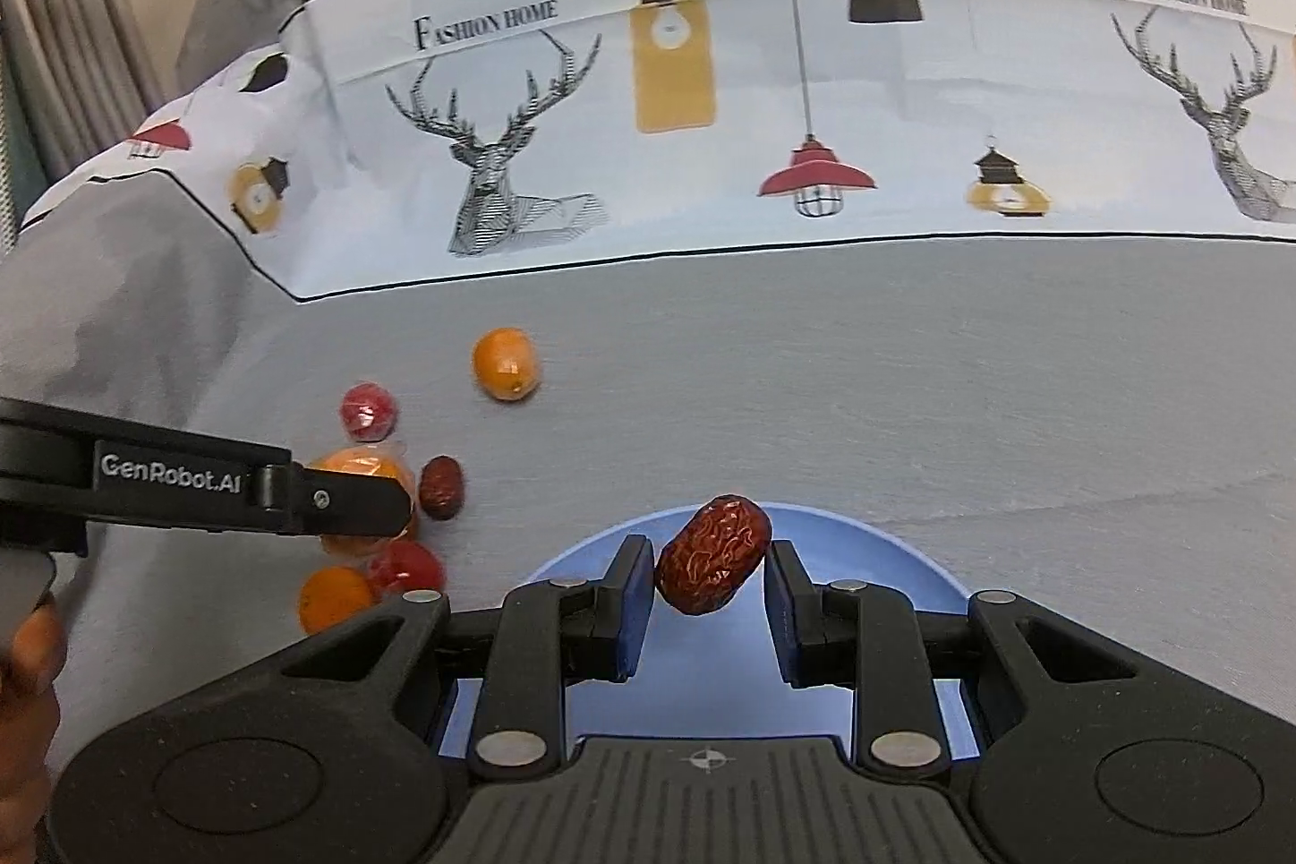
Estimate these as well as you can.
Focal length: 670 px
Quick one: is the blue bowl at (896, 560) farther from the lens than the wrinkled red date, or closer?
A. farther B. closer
A. farther
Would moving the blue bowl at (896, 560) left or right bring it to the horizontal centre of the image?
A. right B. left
B. left
